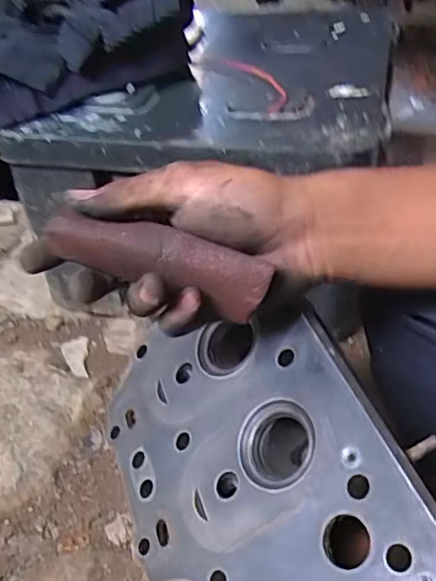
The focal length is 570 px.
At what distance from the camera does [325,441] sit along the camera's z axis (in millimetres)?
305

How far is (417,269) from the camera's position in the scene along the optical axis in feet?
1.040

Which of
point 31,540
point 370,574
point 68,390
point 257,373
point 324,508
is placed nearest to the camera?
point 370,574

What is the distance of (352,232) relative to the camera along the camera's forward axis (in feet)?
1.004

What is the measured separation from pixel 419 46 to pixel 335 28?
62.2cm

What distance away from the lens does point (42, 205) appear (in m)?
0.578

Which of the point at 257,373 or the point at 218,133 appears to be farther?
the point at 218,133

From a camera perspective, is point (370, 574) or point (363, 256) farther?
point (363, 256)

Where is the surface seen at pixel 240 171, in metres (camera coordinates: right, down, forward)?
(0.011, -0.061, 0.293)

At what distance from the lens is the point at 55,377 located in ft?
1.936

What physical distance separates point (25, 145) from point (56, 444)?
280mm

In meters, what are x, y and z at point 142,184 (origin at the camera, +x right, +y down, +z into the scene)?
(-0.039, -0.055, 0.294)

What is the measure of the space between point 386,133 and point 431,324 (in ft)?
0.686

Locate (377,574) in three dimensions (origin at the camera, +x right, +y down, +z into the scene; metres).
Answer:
(0.073, 0.131, 0.260)

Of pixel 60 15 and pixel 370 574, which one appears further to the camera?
pixel 60 15

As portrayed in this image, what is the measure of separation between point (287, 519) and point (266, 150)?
0.300 meters

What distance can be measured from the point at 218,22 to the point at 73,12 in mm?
234

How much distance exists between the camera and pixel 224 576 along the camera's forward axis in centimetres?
30.7

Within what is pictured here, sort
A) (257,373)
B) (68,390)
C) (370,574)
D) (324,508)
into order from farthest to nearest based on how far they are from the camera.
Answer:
1. (68,390)
2. (257,373)
3. (324,508)
4. (370,574)

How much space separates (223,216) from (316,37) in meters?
0.480

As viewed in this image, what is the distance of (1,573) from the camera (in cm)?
42.9

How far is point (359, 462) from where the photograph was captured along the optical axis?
287 millimetres

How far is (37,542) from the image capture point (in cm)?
44.9
